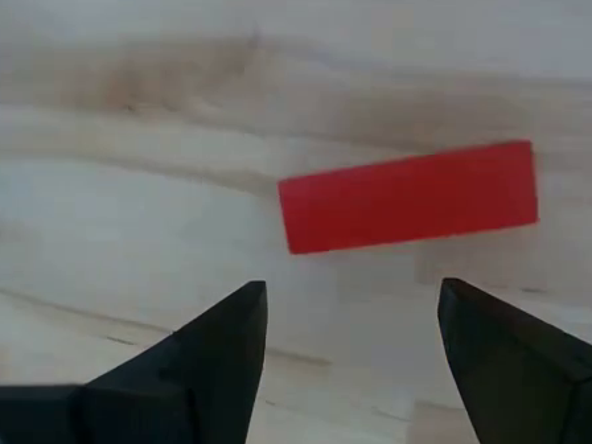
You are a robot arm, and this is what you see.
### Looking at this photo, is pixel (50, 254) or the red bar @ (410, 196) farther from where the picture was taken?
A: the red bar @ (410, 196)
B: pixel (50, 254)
B

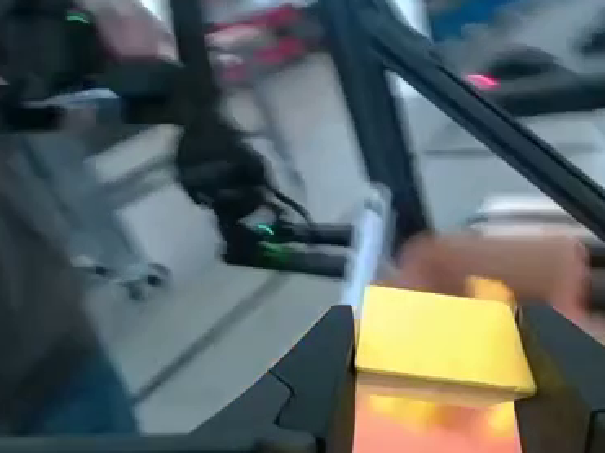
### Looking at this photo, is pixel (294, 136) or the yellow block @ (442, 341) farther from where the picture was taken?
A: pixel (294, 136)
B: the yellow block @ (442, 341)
A

